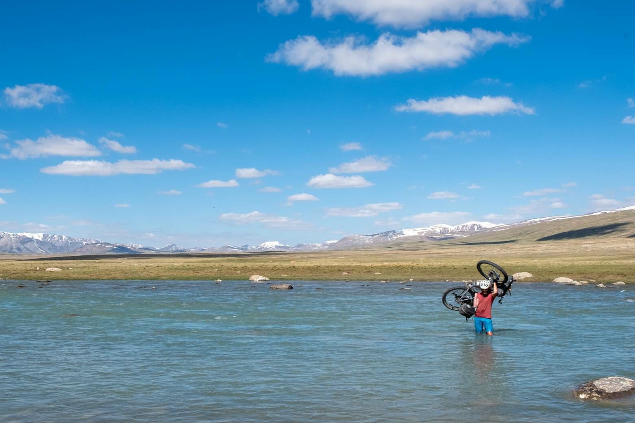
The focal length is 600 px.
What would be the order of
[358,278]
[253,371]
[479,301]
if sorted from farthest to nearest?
[358,278] > [479,301] > [253,371]

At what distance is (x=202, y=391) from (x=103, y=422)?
3.92 meters

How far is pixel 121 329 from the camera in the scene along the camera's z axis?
33468 millimetres

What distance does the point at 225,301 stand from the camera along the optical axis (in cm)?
5152

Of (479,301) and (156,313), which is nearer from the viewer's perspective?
(479,301)

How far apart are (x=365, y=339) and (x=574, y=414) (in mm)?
14501

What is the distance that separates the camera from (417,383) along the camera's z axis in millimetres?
19195

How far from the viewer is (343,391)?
59.2 ft

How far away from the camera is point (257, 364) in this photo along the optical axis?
22804 millimetres

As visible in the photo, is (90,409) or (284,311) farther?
(284,311)

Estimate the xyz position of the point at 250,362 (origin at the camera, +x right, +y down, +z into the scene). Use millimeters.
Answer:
(-2618, 5907, 23163)

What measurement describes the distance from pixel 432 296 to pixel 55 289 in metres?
42.3

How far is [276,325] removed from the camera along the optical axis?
114 feet

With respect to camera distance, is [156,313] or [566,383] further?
[156,313]

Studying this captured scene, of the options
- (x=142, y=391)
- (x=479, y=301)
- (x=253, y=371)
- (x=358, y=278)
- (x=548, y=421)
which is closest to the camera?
(x=548, y=421)

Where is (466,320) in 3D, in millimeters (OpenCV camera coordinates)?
(8803, 6481, 35412)

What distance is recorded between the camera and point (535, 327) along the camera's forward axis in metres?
33.1

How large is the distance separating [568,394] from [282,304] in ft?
107

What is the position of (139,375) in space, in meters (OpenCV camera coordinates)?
(-6.20, 5.73, 20.69)

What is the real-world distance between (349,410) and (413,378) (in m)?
4.85

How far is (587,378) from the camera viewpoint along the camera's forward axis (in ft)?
63.6

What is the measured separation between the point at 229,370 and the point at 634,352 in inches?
646

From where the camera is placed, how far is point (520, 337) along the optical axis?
29.3 m
